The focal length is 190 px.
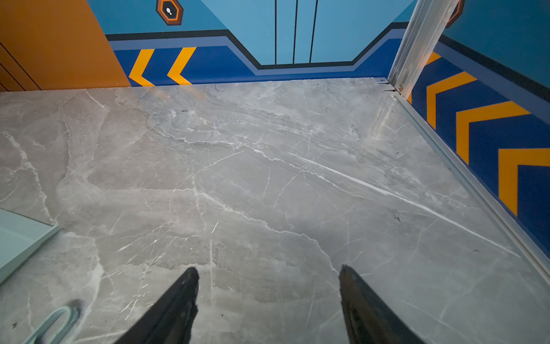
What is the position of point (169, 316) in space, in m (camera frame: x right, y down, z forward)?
(-0.035, 0.050, 0.069)

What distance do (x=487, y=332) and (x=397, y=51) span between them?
1.434 feet

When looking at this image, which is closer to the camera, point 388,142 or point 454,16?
point 388,142

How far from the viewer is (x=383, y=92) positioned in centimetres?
35.2

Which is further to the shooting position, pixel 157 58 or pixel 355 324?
pixel 157 58

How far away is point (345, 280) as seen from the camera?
3.49 inches

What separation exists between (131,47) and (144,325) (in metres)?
0.47

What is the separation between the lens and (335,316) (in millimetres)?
147

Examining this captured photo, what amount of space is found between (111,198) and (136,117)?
15.5 cm

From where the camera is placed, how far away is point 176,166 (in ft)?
0.82

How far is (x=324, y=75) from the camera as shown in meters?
0.42

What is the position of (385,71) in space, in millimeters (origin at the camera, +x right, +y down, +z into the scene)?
(259, -195, 426)

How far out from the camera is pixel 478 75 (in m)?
0.28

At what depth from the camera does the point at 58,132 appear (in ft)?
0.99

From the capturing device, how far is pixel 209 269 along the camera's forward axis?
17.0 cm

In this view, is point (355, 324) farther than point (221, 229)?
No

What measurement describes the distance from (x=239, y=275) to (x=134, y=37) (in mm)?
440
